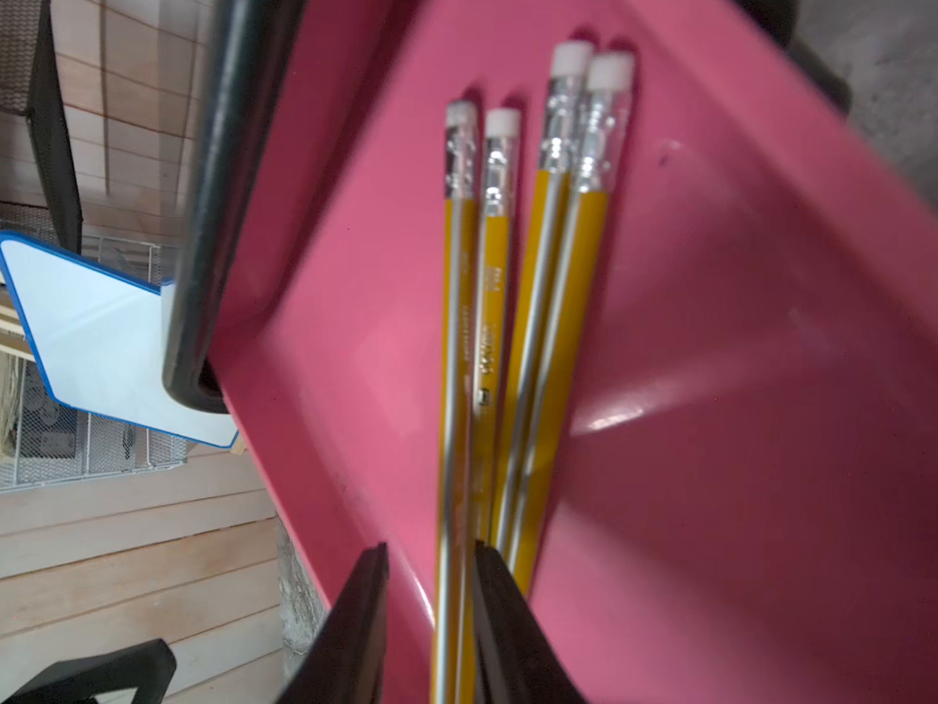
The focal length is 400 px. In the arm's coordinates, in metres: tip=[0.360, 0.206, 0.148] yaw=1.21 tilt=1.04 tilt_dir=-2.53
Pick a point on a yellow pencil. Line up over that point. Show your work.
Yellow pencil: pixel (606, 107)
Where the gripper would land: (457, 561)
Gap right in the image ≈ 0.042 m
Gap up in the image ≈ 0.085 m
Image right, in the arm's axes = (cos(yaw), sin(yaw)) = (cos(1.21), sin(1.21)) = (0.353, 0.936)
Image up, in the arm's axes = (-sin(yaw), cos(yaw)) = (-0.936, 0.353)
Move = gap right × image right + gap up × image up = 0.042 × (0.353, 0.936) + 0.085 × (-0.936, 0.353) = (-0.065, 0.069) m
New position = tip + move = (0.360, 0.206) + (-0.065, 0.069) = (0.295, 0.275) m
Distance to move = √((-0.065)² + 0.069²) = 0.095 m
Already lined up (within 0.02 m)? 0.095 ≥ 0.02, so no
